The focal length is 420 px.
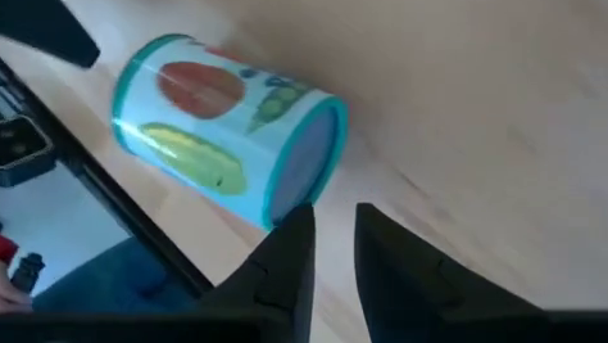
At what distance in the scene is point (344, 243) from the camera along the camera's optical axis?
8.78 inches

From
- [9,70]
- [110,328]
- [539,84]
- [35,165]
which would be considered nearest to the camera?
[110,328]

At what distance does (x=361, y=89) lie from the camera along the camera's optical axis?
0.583 ft

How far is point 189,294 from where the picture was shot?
33.0 cm

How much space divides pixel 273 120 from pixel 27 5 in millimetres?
109

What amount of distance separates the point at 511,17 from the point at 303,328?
0.12m

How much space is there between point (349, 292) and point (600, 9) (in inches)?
6.91

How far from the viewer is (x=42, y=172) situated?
13.05 inches

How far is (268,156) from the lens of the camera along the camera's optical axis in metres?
0.14

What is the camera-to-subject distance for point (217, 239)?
11.41 inches

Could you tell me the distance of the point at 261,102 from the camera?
14.5cm

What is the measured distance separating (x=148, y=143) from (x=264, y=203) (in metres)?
0.06

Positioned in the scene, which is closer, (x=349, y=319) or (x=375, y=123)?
(x=375, y=123)

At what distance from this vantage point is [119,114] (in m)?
0.16

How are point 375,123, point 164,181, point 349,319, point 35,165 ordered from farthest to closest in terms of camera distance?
point 35,165 > point 164,181 > point 349,319 > point 375,123

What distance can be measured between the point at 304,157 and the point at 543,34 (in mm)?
89

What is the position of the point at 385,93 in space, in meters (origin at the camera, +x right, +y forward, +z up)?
(0.034, 0.172, 0.033)

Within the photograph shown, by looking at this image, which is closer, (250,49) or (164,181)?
(250,49)

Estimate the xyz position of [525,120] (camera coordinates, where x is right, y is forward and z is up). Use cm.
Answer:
(7.9, 14.7, 1.8)

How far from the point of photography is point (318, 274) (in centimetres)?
24.5

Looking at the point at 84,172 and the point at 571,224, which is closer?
the point at 571,224

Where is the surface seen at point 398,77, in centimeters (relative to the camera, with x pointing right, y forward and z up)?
(3.8, 16.6, 3.8)

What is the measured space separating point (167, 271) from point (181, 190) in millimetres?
85
